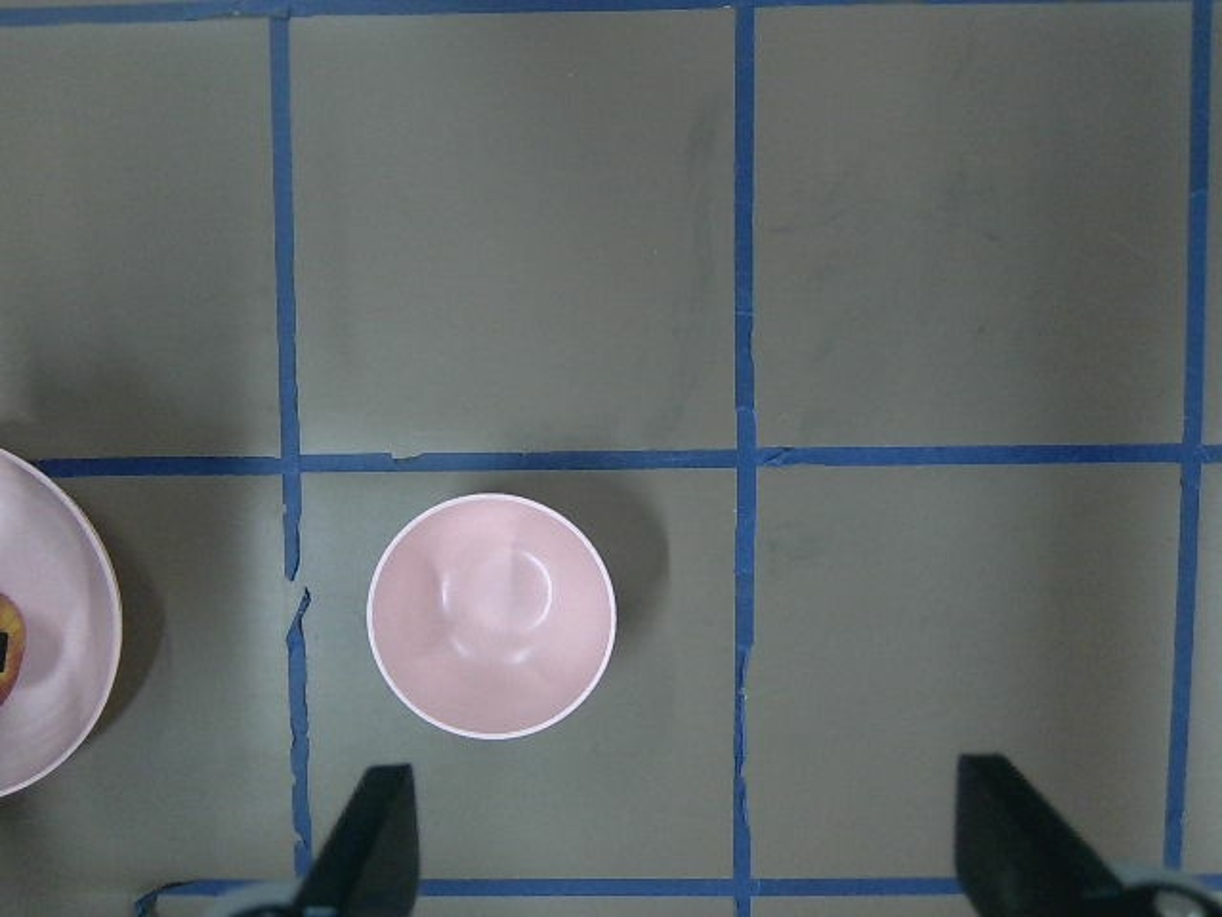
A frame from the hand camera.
Can the hand, opened 20 cm, get around the bowl seen at 491,616?
[A] No [B] Yes
=> B
Depth of the bowl seen at 491,616 from the viewer?
[A] 47 cm [B] 31 cm
=> A
